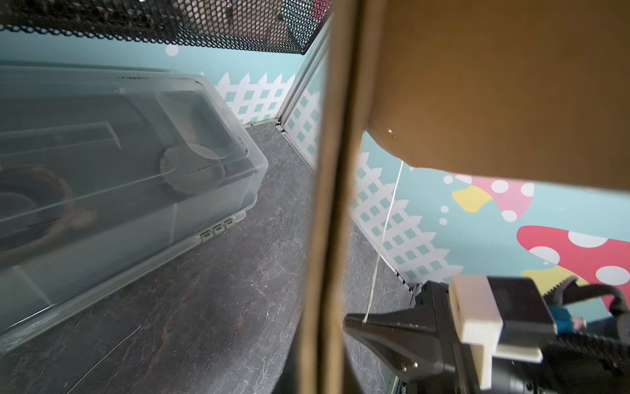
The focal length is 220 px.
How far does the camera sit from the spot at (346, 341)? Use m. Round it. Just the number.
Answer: 0.50
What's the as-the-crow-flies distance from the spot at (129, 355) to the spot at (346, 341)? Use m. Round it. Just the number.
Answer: 0.39
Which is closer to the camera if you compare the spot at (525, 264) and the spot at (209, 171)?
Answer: spot at (209, 171)
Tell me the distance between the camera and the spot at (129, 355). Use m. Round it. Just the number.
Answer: 0.31
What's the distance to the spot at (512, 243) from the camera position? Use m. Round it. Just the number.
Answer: 0.56
